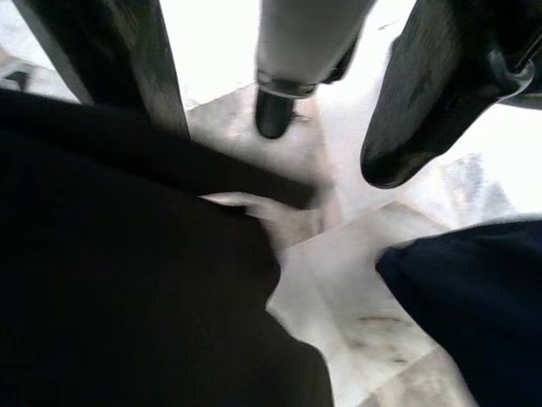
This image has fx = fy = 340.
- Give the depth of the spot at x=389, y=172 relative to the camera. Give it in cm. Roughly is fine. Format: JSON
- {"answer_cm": 9}
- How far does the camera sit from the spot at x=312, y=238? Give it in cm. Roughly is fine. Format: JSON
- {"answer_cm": 63}
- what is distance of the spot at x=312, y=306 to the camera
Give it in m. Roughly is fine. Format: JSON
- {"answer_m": 0.64}
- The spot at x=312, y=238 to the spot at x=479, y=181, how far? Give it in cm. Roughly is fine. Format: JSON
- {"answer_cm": 35}
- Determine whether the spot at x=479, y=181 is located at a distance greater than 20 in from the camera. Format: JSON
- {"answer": true}
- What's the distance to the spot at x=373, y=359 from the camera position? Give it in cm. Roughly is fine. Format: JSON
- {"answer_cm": 66}
